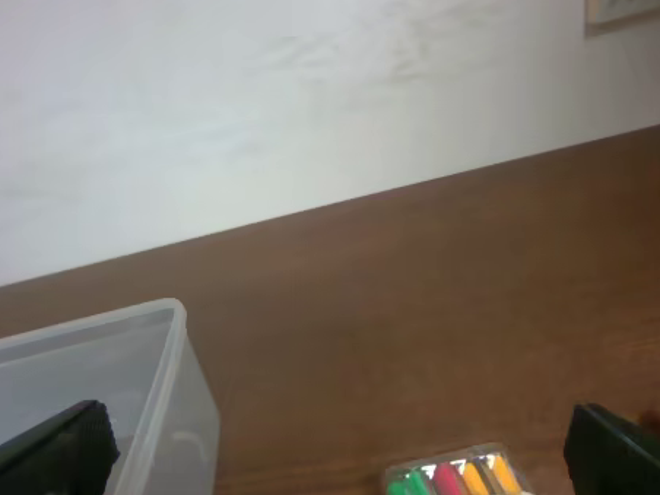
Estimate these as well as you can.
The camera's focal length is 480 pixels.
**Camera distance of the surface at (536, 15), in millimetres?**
541

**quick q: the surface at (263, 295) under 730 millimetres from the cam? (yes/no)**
Yes.

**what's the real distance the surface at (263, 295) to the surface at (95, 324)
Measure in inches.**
8.1

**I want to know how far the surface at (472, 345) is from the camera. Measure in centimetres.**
34.8

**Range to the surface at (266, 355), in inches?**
15.6

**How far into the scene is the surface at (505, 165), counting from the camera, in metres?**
0.618

